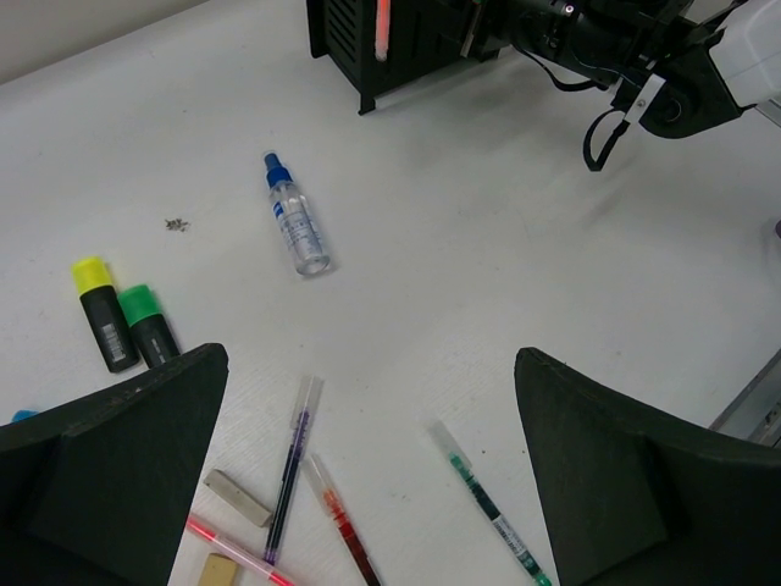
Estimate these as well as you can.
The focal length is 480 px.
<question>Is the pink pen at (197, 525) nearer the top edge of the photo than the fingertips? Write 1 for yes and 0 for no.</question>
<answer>0.</answer>
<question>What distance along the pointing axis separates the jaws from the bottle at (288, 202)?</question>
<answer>25.9 cm.</answer>
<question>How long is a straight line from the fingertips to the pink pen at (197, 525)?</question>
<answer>27.3 cm.</answer>
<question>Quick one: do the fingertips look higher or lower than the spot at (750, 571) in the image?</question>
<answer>Higher.</answer>
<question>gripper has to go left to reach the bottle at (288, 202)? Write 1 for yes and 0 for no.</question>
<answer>1</answer>
